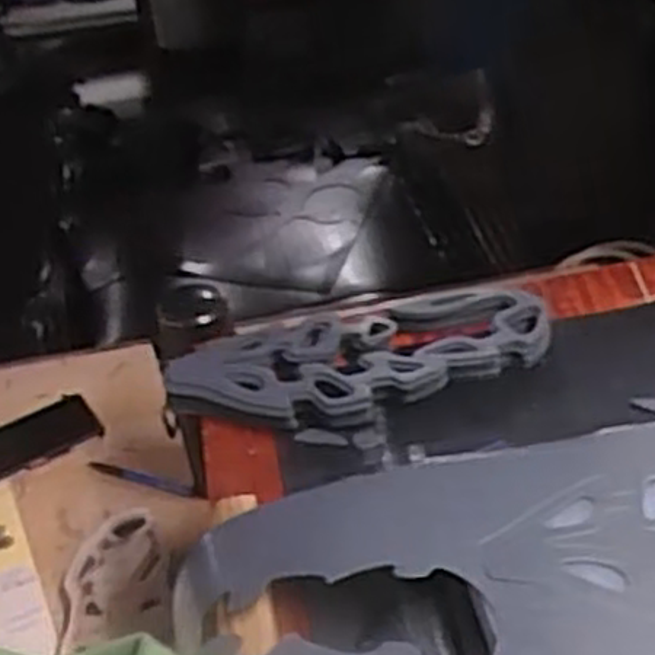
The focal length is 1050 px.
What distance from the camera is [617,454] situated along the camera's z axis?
2.031ft

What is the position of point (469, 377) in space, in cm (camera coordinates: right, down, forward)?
(10.2, 3.6, 74.8)

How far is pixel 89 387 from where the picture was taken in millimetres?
1261

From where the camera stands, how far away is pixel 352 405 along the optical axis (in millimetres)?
727

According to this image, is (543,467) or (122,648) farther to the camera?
(543,467)

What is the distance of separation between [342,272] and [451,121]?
0.808 metres

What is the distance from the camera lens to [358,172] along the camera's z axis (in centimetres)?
178.5

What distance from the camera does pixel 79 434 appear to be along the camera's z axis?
1155 mm

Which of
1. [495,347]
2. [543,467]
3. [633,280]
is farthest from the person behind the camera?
[633,280]

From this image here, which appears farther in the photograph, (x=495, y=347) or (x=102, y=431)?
(x=102, y=431)

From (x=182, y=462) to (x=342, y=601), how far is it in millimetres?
547

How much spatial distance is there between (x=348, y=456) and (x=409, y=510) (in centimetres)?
12.0

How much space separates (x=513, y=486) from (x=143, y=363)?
2.471ft

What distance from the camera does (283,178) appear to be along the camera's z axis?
5.917ft

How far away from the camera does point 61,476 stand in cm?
111.9

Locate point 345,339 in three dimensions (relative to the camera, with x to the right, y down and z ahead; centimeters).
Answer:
(1.4, 0.9, 78.5)

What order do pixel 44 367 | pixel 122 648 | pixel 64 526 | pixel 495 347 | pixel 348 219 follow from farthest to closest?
pixel 348 219, pixel 44 367, pixel 64 526, pixel 495 347, pixel 122 648

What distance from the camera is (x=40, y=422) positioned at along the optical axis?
1.200m

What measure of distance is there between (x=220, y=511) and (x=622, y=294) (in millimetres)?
374

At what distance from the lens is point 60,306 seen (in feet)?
5.512

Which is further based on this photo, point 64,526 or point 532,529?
point 64,526

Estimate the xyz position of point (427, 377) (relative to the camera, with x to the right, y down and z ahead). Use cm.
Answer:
(7.1, 3.6, 74.0)

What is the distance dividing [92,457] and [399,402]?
1.676ft
